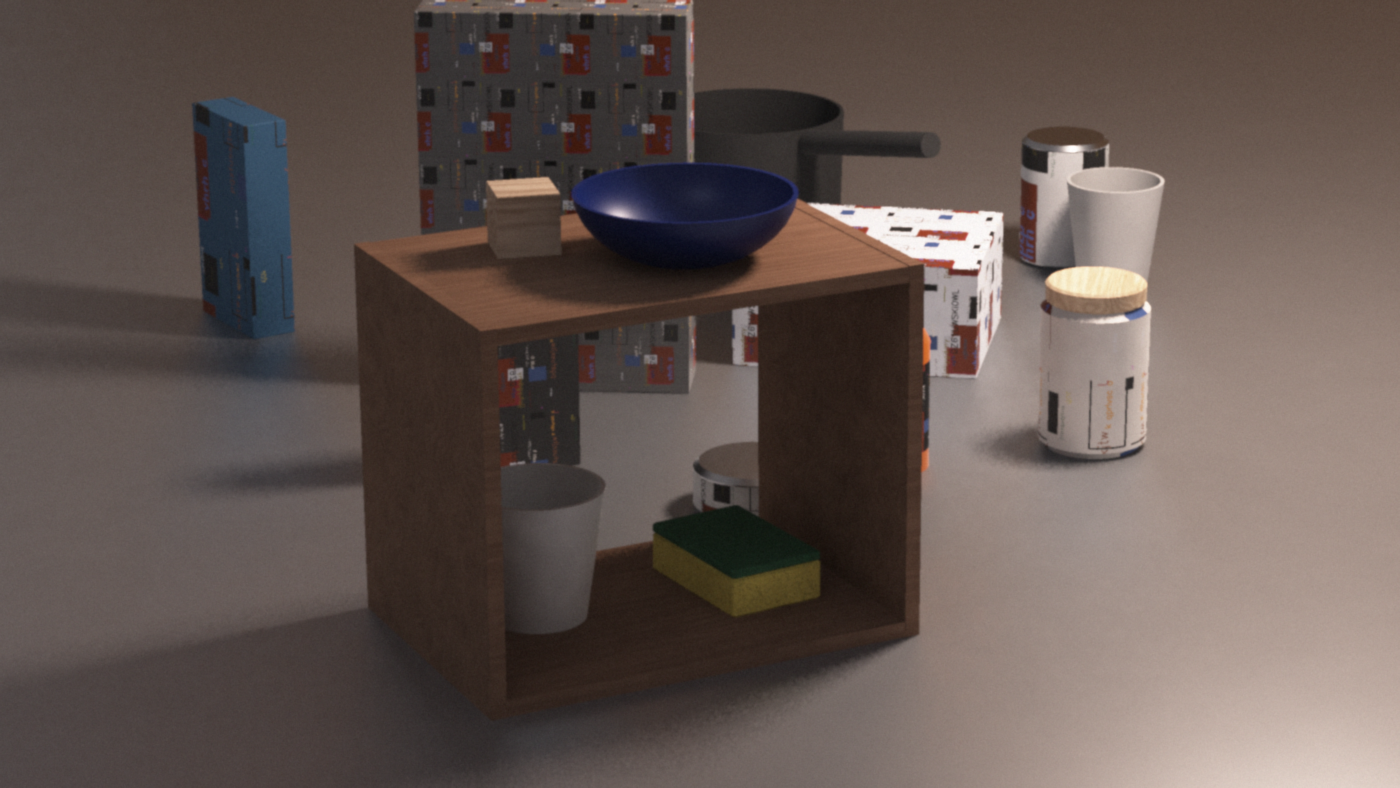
range to the cup at (1114, 217): 2.9 m
the bowl at (685, 200) camera range: 2.3 m
the sponge at (736, 560) observed depth: 2.3 m
viewer distance to the surface at (379, 398): 2.3 m
deeper of the surface at (618, 162) and the surface at (664, 197): the surface at (618, 162)
the jar at (1093, 362) distance from viewpoint: 2.6 m
